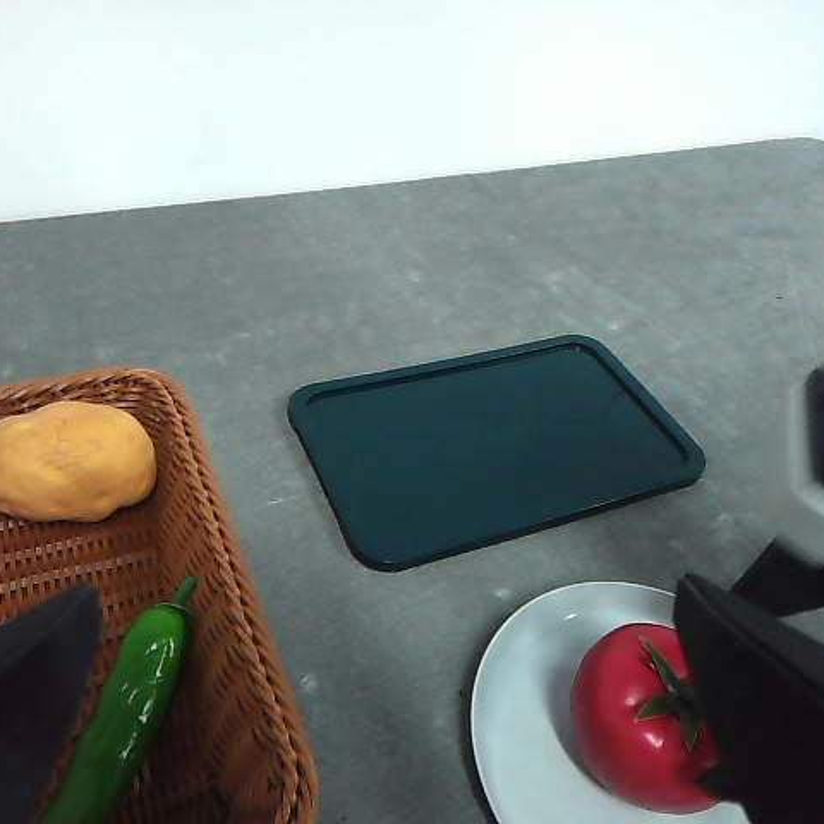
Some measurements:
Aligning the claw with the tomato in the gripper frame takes 11.2 centimeters right and 19.7 centimeters down.
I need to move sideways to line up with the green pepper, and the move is 11.4 centimeters left.
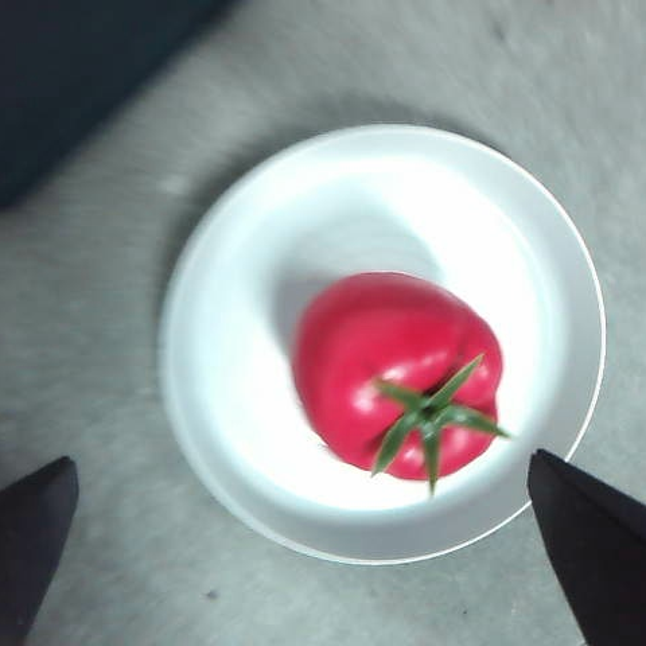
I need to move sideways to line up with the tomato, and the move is 2.5 centimeters right.
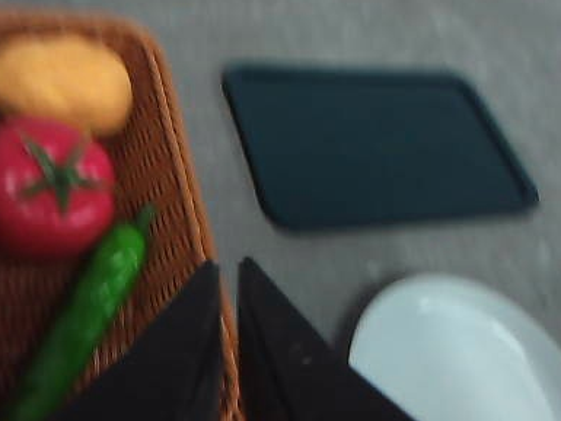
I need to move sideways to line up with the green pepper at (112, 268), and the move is 6.6 centimeters left.
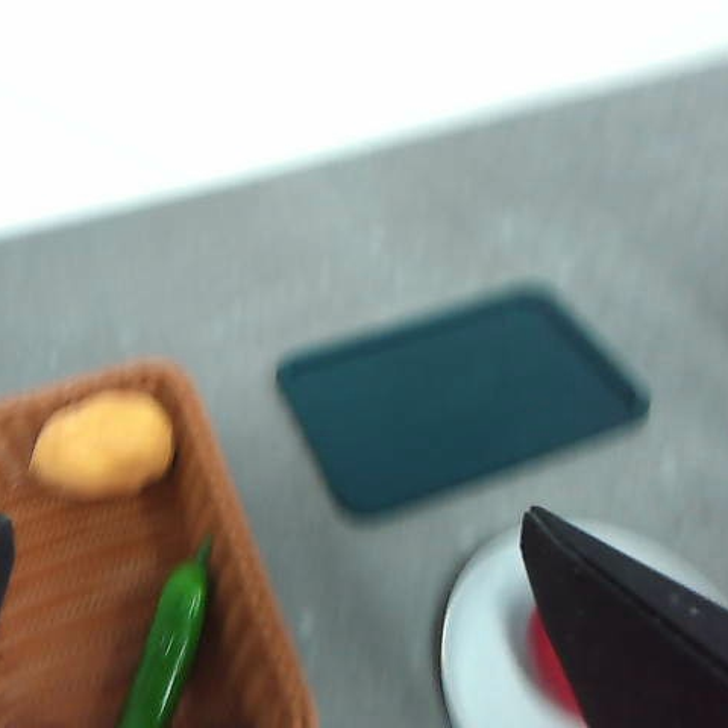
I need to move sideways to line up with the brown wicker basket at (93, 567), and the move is 11.9 centimeters left.
